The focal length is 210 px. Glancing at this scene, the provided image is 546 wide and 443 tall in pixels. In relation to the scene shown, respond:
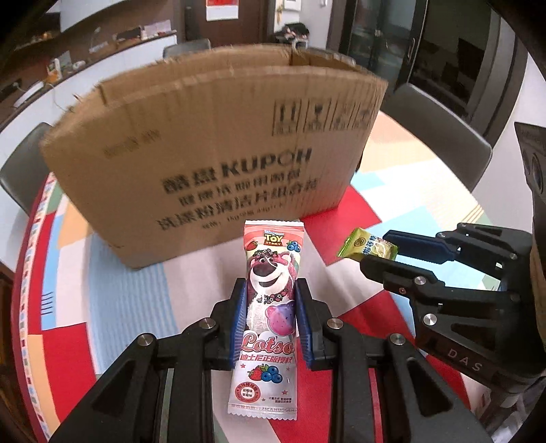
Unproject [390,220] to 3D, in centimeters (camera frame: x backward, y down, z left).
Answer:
(-22.3, -1.3, -14.4)

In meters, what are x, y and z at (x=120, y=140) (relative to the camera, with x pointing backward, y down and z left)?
(-0.088, -0.052, 0.085)

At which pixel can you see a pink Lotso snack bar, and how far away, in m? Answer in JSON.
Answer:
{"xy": [268, 306], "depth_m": 0.106}

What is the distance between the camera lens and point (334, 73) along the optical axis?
0.347 ft

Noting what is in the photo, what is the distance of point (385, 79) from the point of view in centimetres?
107.0

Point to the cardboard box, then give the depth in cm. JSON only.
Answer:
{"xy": [218, 170], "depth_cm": 13.8}

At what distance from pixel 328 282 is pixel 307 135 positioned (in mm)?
124

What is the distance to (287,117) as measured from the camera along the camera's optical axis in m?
0.126

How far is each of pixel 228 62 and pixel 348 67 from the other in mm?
133

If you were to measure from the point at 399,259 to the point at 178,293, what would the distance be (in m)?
0.219

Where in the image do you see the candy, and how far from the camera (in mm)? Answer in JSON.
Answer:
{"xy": [367, 245], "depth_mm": 122}

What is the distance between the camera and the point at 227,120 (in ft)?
0.366

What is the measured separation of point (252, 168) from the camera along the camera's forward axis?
149mm

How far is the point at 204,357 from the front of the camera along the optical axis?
60 mm

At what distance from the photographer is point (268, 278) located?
0.375 ft

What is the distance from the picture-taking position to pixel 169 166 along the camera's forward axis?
0.118 meters

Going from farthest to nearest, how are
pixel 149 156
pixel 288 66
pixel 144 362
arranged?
pixel 288 66, pixel 149 156, pixel 144 362

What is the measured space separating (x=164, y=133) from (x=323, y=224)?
6.68 inches

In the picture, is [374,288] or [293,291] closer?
[293,291]

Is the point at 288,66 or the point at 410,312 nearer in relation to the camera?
the point at 410,312
